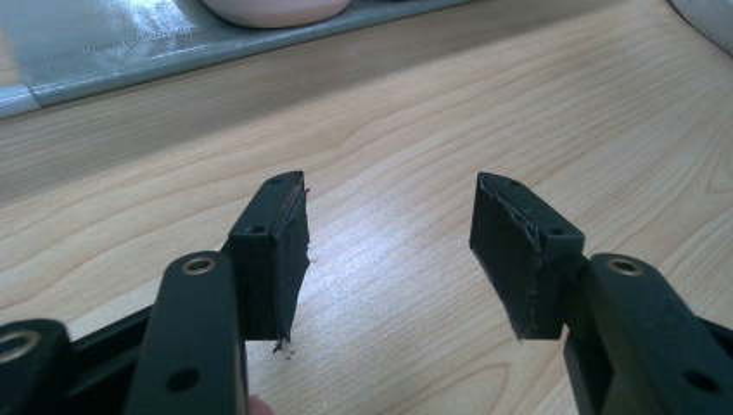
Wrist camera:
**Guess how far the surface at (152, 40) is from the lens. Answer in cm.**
19.4 cm

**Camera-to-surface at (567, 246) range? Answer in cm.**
7.7 cm

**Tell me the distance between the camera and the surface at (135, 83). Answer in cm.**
18.4 cm

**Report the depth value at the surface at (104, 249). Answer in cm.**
13.9 cm

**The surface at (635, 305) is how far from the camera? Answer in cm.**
6.2 cm

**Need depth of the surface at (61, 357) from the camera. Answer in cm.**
5.6 cm

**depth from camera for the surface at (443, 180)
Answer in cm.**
18.6 cm

